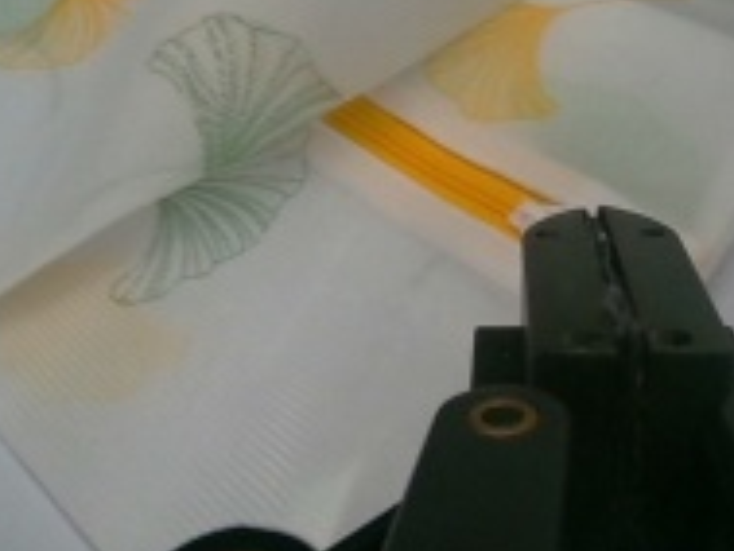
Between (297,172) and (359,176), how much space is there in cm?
1.4

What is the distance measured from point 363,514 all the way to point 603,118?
3.63 inches

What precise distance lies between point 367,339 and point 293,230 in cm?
3.2

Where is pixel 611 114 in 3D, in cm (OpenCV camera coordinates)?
(5.2, -3.4, 17.1)

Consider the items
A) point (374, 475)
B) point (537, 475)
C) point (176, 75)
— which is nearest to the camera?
point (537, 475)

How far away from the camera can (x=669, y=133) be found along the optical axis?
0.17 m

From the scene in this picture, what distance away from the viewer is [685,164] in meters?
0.16

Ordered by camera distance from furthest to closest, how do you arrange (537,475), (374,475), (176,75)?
(176,75) > (374,475) > (537,475)

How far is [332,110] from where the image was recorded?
18.1 cm

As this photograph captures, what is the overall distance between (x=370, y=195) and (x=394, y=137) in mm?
15

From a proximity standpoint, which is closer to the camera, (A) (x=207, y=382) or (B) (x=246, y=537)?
(B) (x=246, y=537)

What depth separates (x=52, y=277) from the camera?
0.635ft

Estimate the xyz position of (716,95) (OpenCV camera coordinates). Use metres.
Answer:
(0.073, -0.038, 0.167)

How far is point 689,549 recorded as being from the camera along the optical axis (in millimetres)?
74

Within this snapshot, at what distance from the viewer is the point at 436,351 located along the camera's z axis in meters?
0.16

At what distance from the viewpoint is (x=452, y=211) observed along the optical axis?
17.1cm

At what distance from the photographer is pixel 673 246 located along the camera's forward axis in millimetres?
89

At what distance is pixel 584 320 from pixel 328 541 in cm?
8.2

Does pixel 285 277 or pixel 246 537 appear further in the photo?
pixel 285 277

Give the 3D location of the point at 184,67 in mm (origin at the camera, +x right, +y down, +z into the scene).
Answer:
(-35, -41, 172)

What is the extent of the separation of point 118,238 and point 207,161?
3.0 centimetres

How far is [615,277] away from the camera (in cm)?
8.6

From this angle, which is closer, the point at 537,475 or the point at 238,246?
the point at 537,475
